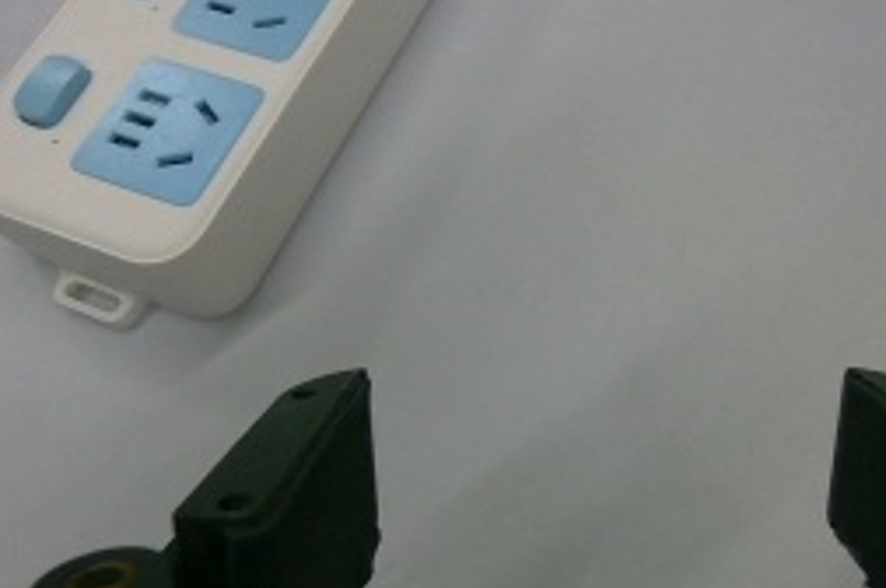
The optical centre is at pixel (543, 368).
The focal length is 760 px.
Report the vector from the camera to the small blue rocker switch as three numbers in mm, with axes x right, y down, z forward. (-113, -64, 174)
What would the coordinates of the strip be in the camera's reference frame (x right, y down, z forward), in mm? (-84, -60, 172)
